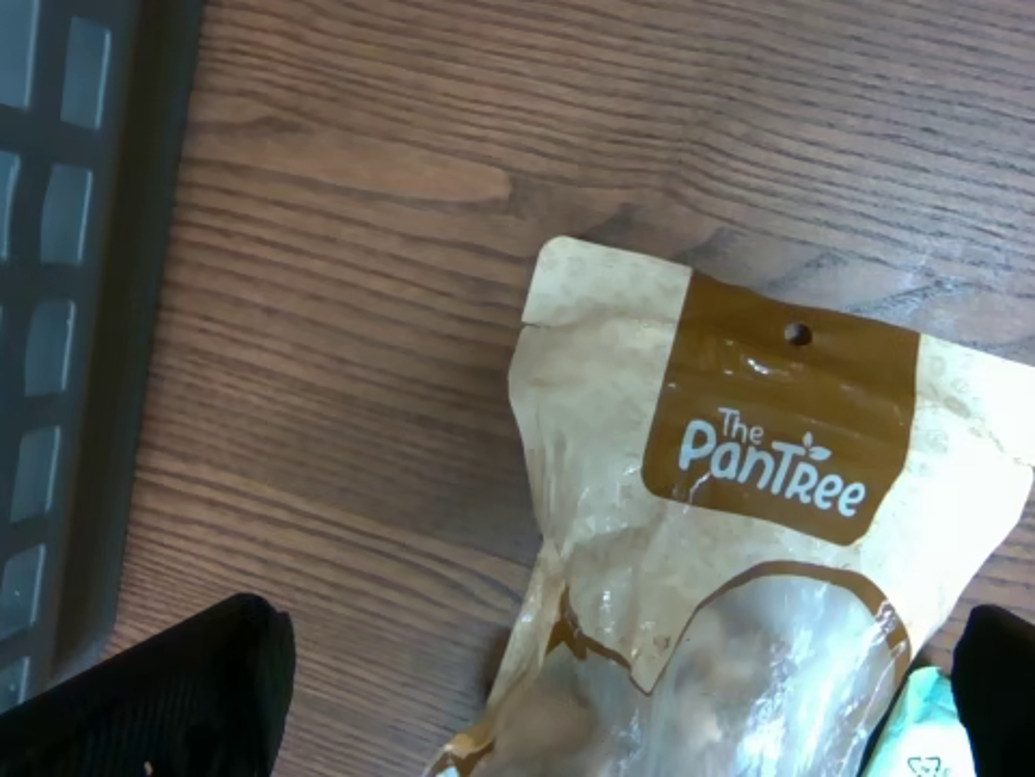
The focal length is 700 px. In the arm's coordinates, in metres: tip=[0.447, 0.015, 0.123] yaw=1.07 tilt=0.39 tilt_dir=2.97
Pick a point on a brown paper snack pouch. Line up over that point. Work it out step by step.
Brown paper snack pouch: at (788, 450)
Where the gripper would land: (657, 490)
Gap right in the image ≈ 0.033 m
Gap up in the image ≈ 0.010 m
Image right, in the arm's axes = (cos(yaw), sin(yaw)) = (cos(1.07), sin(1.07)) = (0.480, 0.877)
Image up, in the arm's axes = (-sin(yaw), cos(yaw)) = (-0.877, 0.480)
Move = gap right × image right + gap up × image up = 0.033 × (0.480, 0.877) + 0.010 × (-0.877, 0.480) = (0.007, 0.034) m
Goal = tip + move = (0.447, 0.015) + (0.007, 0.034) = (0.454, 0.049) m
Length of the move = √(0.007² + 0.034²) = 0.035 m
Already lined up (within 0.02 m)? 0.035 ≥ 0.02, so no
